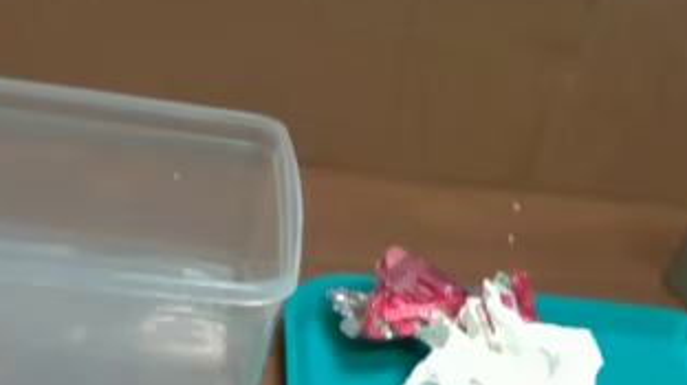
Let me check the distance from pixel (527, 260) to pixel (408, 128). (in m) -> About 0.161m, straight-line.
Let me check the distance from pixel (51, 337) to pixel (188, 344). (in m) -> About 0.049m, straight-line.
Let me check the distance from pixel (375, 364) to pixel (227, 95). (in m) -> About 0.297m, straight-line.
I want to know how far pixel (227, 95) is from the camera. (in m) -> Somewhere near 0.602m.
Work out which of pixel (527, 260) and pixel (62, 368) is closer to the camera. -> Pixel (62, 368), I think.
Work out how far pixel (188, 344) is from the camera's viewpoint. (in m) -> I'd estimate 0.258m.
